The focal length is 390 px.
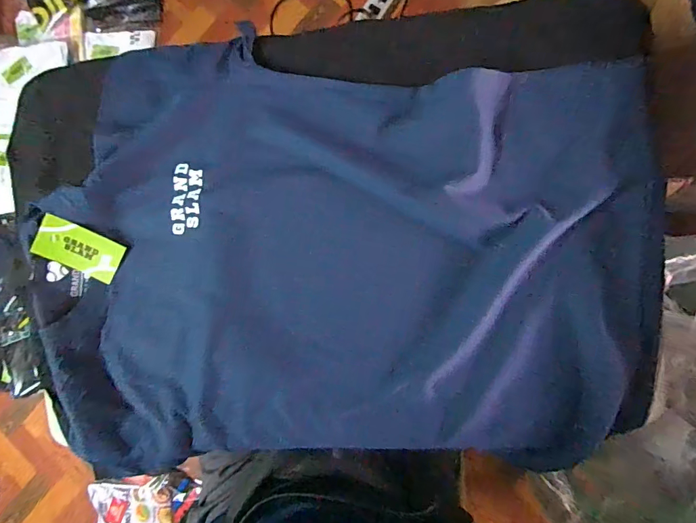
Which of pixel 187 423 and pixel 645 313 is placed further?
pixel 187 423

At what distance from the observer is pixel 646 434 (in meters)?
0.637

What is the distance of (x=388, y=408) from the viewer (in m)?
0.441

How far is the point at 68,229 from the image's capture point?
450mm

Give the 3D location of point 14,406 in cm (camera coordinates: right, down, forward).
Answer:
(-104.5, 45.3, 121.3)

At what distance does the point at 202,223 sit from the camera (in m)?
0.456

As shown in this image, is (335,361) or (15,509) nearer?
(335,361)

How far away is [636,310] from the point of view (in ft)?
1.329

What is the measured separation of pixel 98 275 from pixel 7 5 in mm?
1464

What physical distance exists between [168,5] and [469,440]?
142.6 cm

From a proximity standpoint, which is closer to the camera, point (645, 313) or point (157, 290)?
point (645, 313)

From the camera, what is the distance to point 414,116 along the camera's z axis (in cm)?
43.3

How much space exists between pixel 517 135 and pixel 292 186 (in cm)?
25.7

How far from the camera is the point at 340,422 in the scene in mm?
450

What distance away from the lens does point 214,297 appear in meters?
0.465

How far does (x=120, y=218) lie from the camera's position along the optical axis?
1.519ft

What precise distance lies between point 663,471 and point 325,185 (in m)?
0.692

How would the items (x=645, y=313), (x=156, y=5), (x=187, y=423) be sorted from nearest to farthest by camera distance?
(x=645, y=313) → (x=187, y=423) → (x=156, y=5)

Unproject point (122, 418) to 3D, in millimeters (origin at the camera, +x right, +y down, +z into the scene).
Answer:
(-273, 190, 469)

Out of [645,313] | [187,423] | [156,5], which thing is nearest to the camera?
[645,313]

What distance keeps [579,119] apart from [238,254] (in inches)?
16.17

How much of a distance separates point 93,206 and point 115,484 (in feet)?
3.576

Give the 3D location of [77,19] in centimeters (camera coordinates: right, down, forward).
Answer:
(-83.2, -74.4, 118.9)
